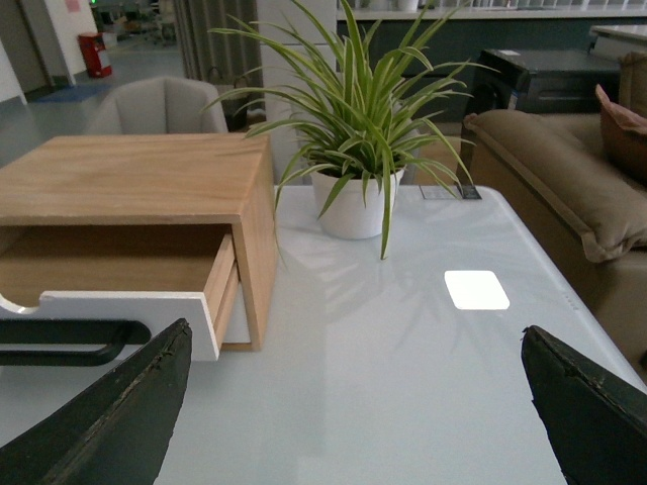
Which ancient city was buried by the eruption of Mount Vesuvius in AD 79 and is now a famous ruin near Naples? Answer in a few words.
Pompeii
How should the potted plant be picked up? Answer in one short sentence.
Hold it firmly by the pot and keep it upright, without pulling on the leaves.
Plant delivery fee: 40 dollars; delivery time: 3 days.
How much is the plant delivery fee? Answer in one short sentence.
The plant delivery fee is 40 dollars.
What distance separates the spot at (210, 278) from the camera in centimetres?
37.2 cm
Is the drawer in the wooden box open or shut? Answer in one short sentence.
The drawer is open.
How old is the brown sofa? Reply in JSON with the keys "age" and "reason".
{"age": null, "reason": "The photo doesn't show how old the sofa is."}
